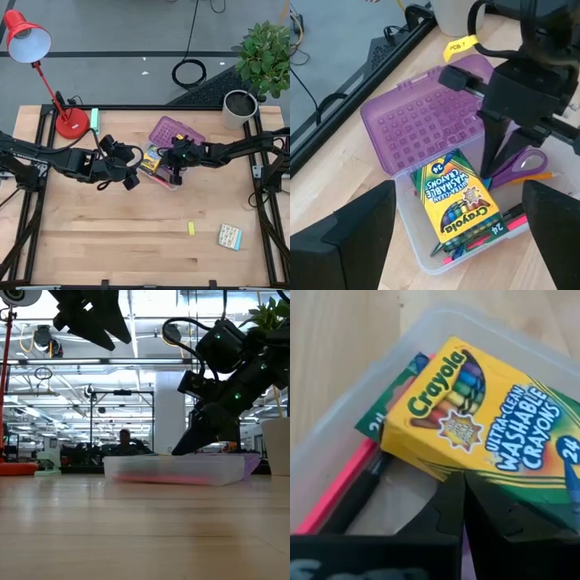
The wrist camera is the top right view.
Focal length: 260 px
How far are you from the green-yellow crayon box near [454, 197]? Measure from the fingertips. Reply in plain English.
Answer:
Right now, the green-yellow crayon box near [454, 197] is 7.6 inches from the gripper tips.
